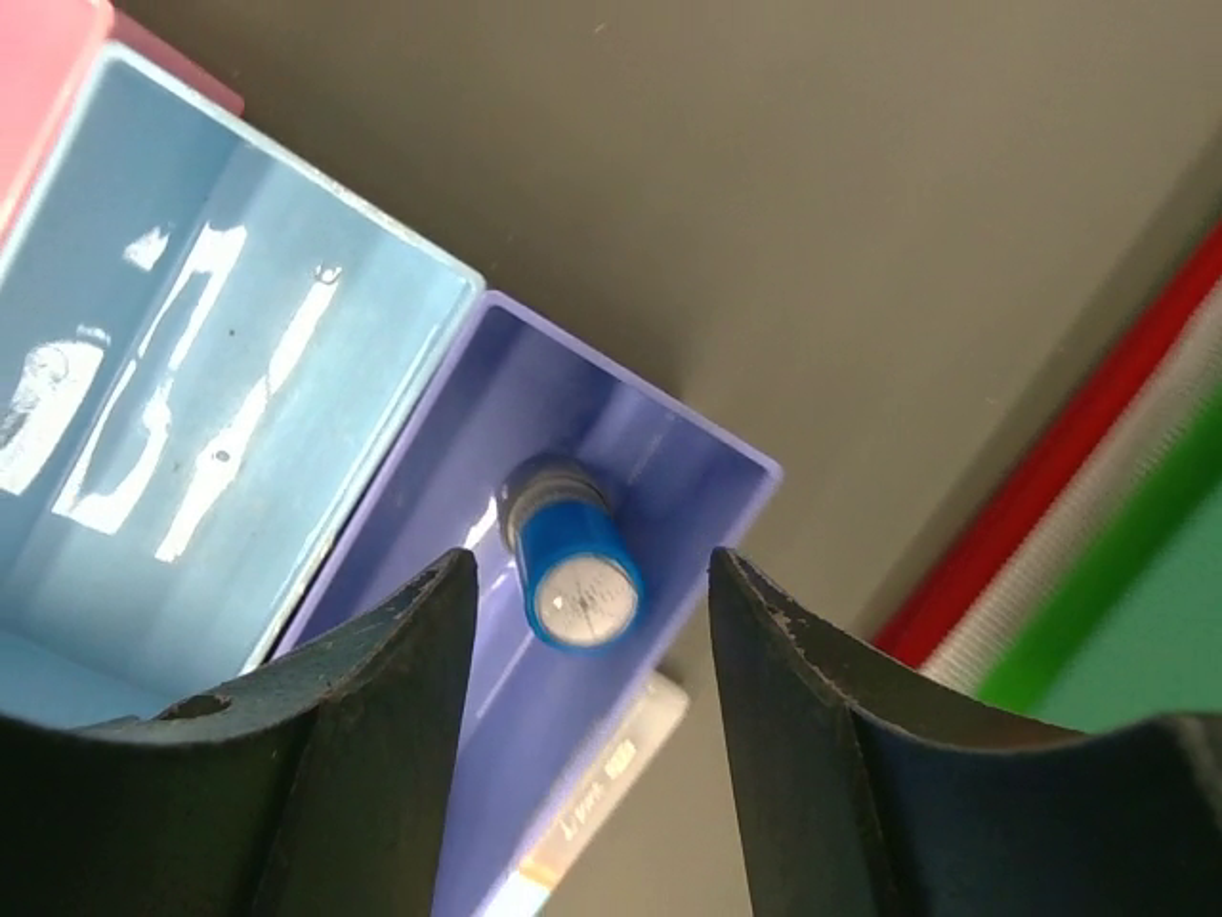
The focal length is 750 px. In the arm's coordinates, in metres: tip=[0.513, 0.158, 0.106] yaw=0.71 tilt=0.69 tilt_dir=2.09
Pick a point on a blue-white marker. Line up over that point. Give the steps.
Blue-white marker: at (583, 591)
Where the gripper would land: (579, 539)
Offset right in the picture ≈ 0.001 m
Offset up in the picture ≈ -0.011 m
Picture right, in the arm's axes = (cos(yaw), sin(yaw)) = (cos(0.71), sin(0.71)) = (0.758, 0.652)
Picture up, in the arm's axes = (-sin(yaw), cos(yaw)) = (-0.652, 0.758)
Move = offset right · picture right + offset up · picture up = 0.001 · (0.758, 0.652) + (-0.011) · (-0.652, 0.758) = (0.008, -0.008) m
Target = tip + move = (0.513, 0.158) + (0.008, -0.008) = (0.521, 0.150) m
Distance to move = √(0.008² + (-0.008)²) = 0.011 m
Lined up before the move (within 0.02 m)? 0.011 < 0.02, so yes
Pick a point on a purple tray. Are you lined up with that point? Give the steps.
Purple tray: at (520, 390)
Where the gripper would land: (579, 539)
Offset right in the picture ≈ -0.009 m
Offset up in the picture ≈ 0.028 m
Picture right, in the arm's axes = (cos(yaw), sin(yaw)) = (cos(0.71), sin(0.71)) = (0.758, 0.652)
Picture up, in the arm's axes = (-sin(yaw), cos(yaw)) = (-0.652, 0.758)
Move = offset right · picture right + offset up · picture up = -0.009 · (0.758, 0.652) + 0.028 · (-0.652, 0.758) = (-0.025, 0.015) m
Target = tip + move = (0.513, 0.158) + (-0.025, 0.015) = (0.488, 0.173) m
Distance to move = √((-0.025)² + 0.015²) = 0.029 m
Lined up (within 0.02 m)? 0.029 ≥ 0.02, so no
